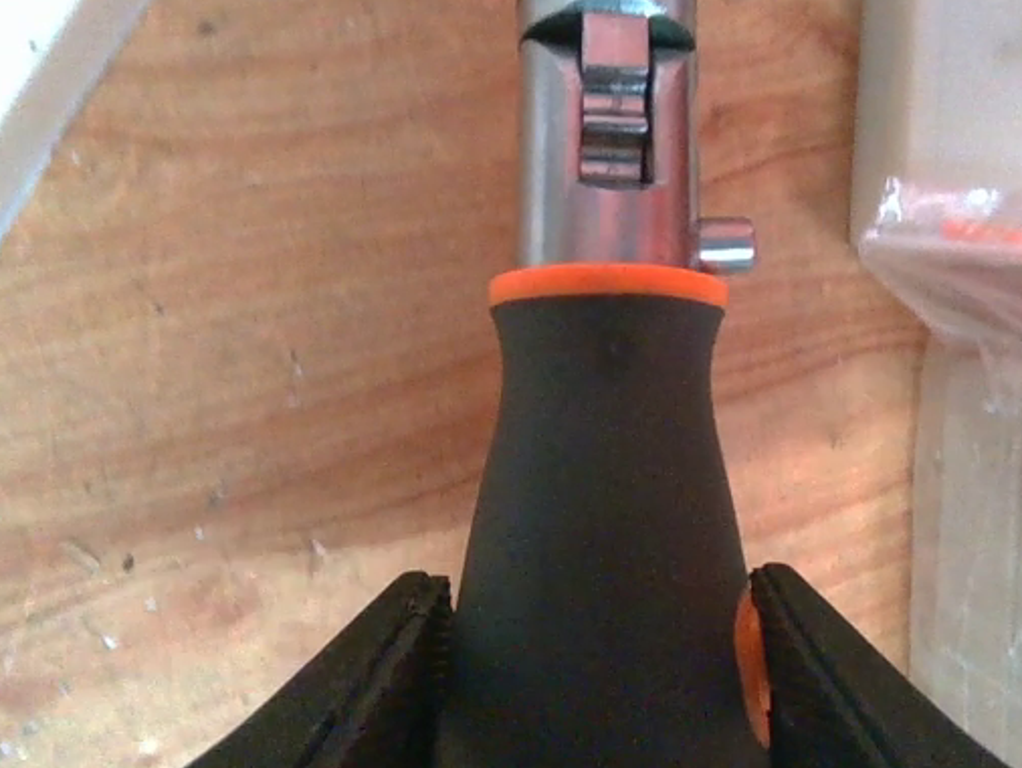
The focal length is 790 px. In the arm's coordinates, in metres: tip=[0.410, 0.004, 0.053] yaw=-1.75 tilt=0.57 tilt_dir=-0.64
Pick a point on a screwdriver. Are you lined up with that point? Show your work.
Screwdriver: pixel (600, 459)
Going straight down, the gripper lands at: (600, 604)
Error right in the picture: about -0.003 m
Error up in the picture: about 0.019 m
Picture right, in the arm's axes = (cos(yaw), sin(yaw)) = (cos(-1.75), sin(-1.75)) = (-0.178, -0.984)
Picture up, in the arm's axes = (-sin(yaw), cos(yaw)) = (0.984, -0.178)
Move = error right * picture right + error up * picture up = -0.003 * (-0.178, -0.984) + 0.019 * (0.984, -0.178) = (0.019, 0.000) m
New position = tip + move = (0.410, 0.004) + (0.019, 0.000) = (0.429, 0.004) m
Length of the move = sqrt(0.019^2 + 0.000^2) = 0.019 m
Lined up (within 0.02 m)? 0.019 < 0.02, so yes
